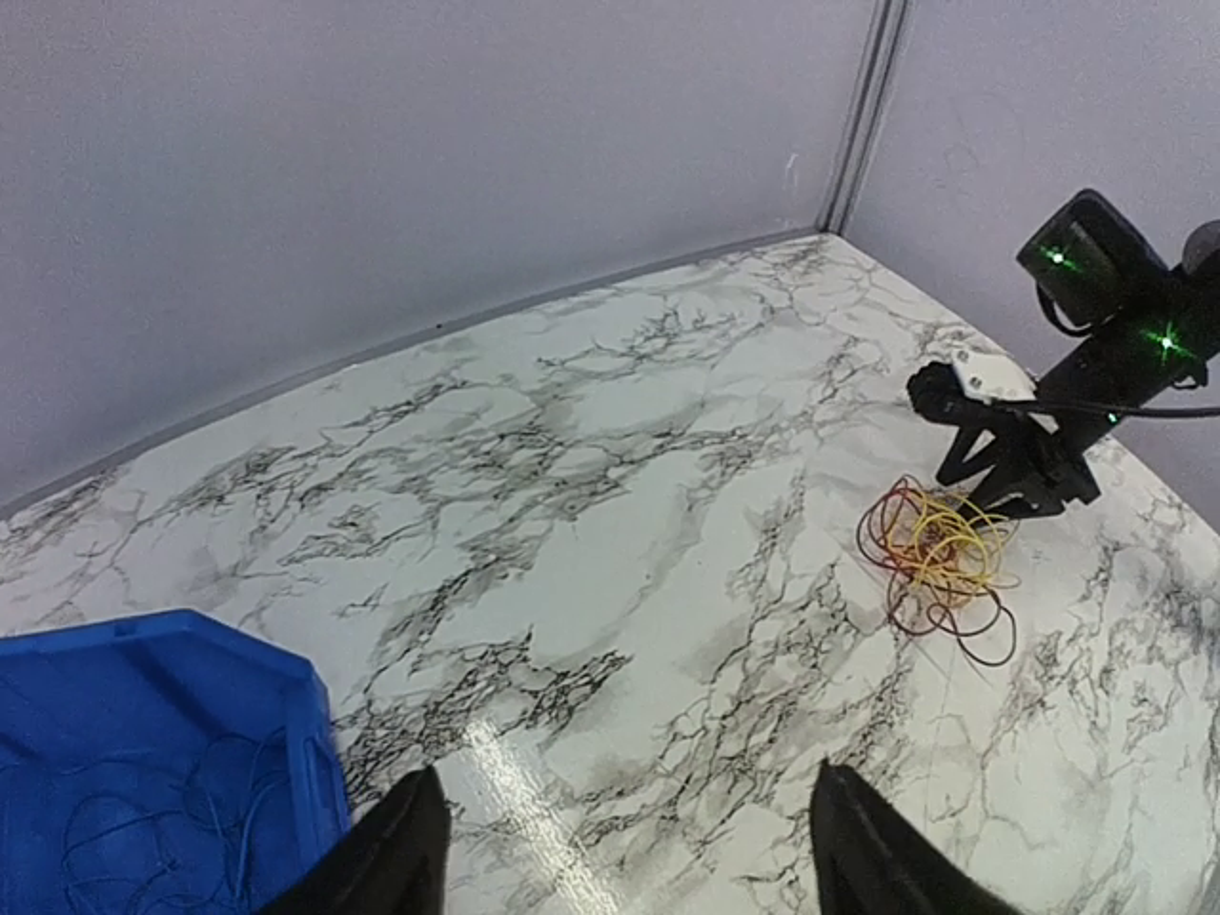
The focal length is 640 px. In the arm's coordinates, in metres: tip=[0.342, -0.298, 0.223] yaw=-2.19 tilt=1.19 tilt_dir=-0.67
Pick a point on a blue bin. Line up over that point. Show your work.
Blue bin: pixel (172, 776)
Spot straight below the gripper: (576, 907)
Offset right in the picture ≈ -0.214 m
Offset up in the picture ≈ 0.033 m
Picture right, in the arm's axes = (cos(yaw), sin(yaw)) = (cos(-2.19), sin(-2.19)) = (-0.580, -0.814)
Picture up, in the arm's axes = (-sin(yaw), cos(yaw)) = (0.814, -0.580)
Move = offset right × picture right + offset up × picture up = -0.214 × (-0.580, -0.814) + 0.033 × (0.814, -0.580) = (0.151, 0.155) m
Target = tip + move = (0.342, -0.298) + (0.151, 0.155) = (0.493, -0.143) m
Length of the move = √(0.151² + 0.155²) = 0.216 m
Lined up before moving (within 0.02 m)? 0.216 ≥ 0.02, so no
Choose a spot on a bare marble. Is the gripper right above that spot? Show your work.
Bare marble: pixel (548, 534)
Spot straight below the gripper: (576, 907)
Offset right in the picture ≈ -0.024 m
Offset up in the picture ≈ 0.216 m
Picture right, in the arm's axes = (cos(yaw), sin(yaw)) = (cos(-2.19), sin(-2.19)) = (-0.580, -0.814)
Picture up, in the arm's axes = (-sin(yaw), cos(yaw)) = (0.814, -0.580)
Move = offset right × picture right + offset up × picture up = -0.024 × (-0.580, -0.814) + 0.216 × (0.814, -0.580) = (0.190, -0.106) m
Target = tip + move = (0.342, -0.298) + (0.190, -0.106) = (0.532, -0.404) m
Length of the move = √(0.190² + (-0.106)²) = 0.218 m
Lined up (within 0.02 m)? 0.218 ≥ 0.02, so no
